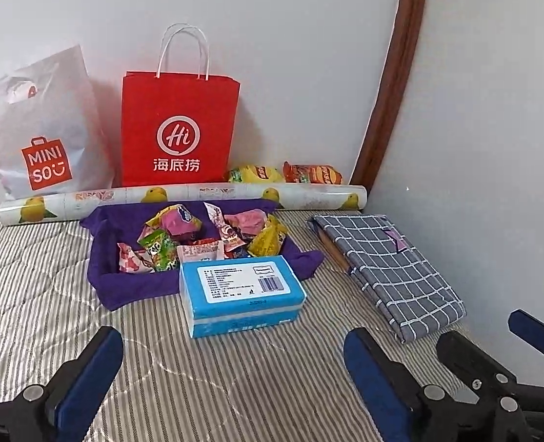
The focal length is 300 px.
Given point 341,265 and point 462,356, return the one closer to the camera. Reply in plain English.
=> Closer: point 462,356
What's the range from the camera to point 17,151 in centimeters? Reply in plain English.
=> It's roughly 39.6 cm from the lens.
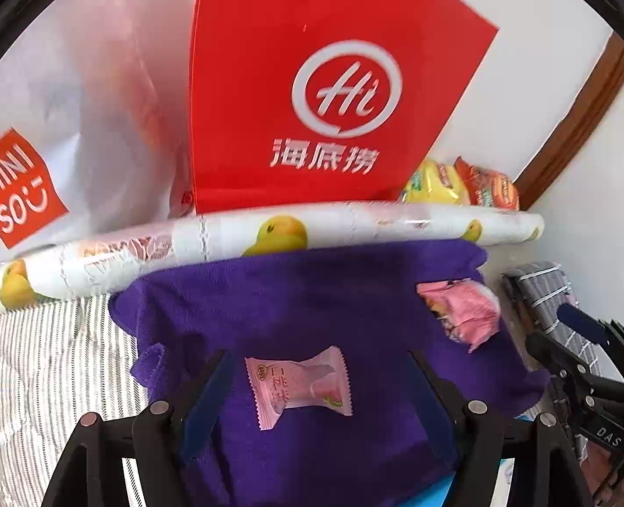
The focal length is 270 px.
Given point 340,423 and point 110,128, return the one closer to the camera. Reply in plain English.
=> Closer: point 110,128
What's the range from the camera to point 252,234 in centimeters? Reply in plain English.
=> It's roughly 19.7 cm from the lens.
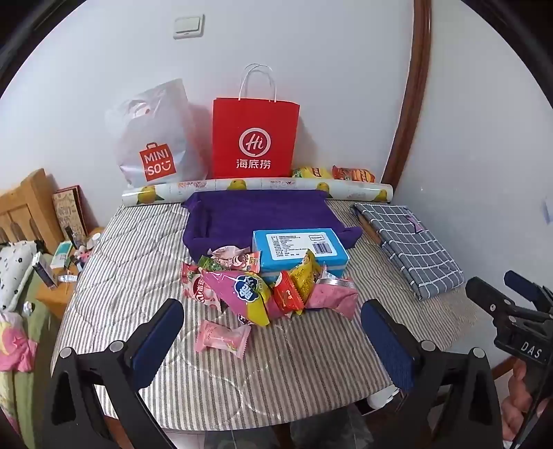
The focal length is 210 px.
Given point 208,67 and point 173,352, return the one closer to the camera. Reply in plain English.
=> Closer: point 173,352
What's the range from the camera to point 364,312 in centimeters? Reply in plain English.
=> It's roughly 10.2 cm from the lens.
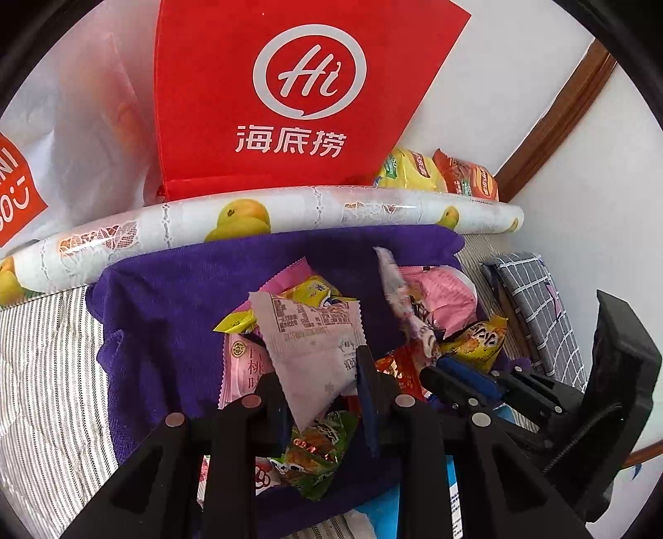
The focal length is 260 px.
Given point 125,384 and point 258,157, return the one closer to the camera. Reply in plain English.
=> Closer: point 125,384
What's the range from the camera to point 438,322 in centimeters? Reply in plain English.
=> It's roughly 20.6 cm from the lens.
